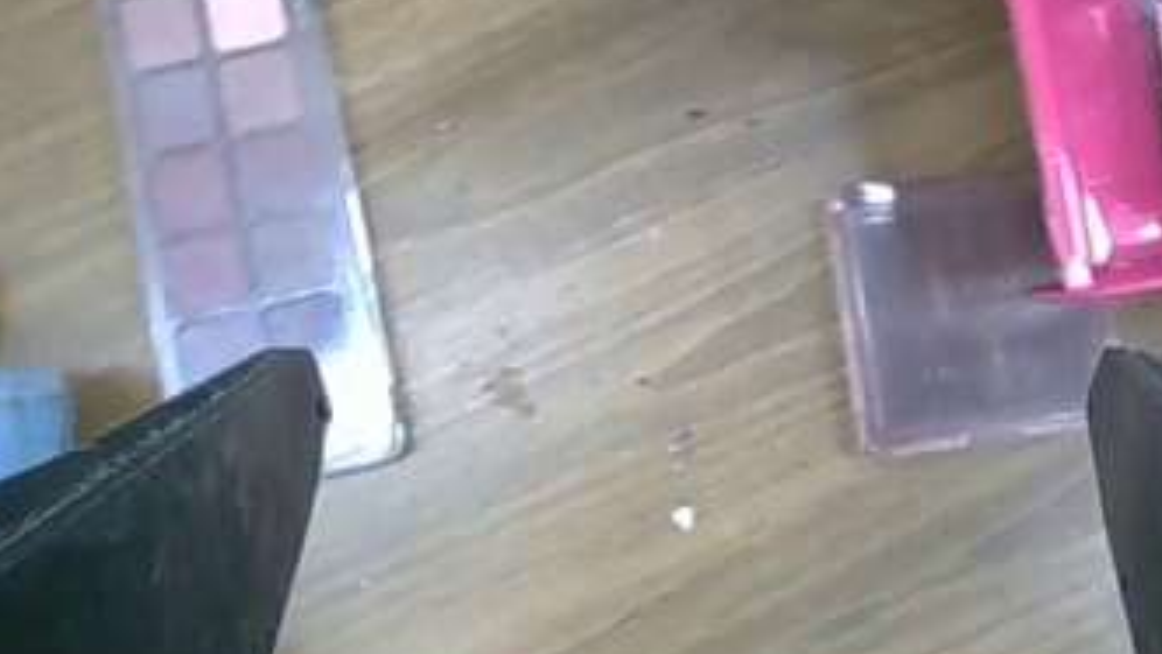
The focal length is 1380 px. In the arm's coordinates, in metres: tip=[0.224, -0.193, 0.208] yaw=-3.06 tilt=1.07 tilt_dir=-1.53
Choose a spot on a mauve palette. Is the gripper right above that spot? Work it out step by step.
Mauve palette: pixel (229, 96)
Going straight down, the gripper lands at: (685, 442)
Gap right in the image ≈ -0.114 m
Gap up in the image ≈ 0.086 m
Image right, in the arm's axes = (cos(yaw), sin(yaw)) = (cos(-3.06), sin(-3.06)) = (-0.997, -0.082)
Image up, in the arm's axes = (-sin(yaw), cos(yaw)) = (0.082, -0.997)
Move = gap right × image right + gap up × image up = -0.114 × (-0.997, -0.082) + 0.086 × (0.082, -0.997) = (0.121, -0.076) m
New position = tip + move = (0.224, -0.193) + (0.121, -0.076) = (0.345, -0.269) m
Distance to move = √(0.121² + (-0.076)²) = 0.143 m
Lined up (within 0.02 m)? 0.143 ≥ 0.02, so no
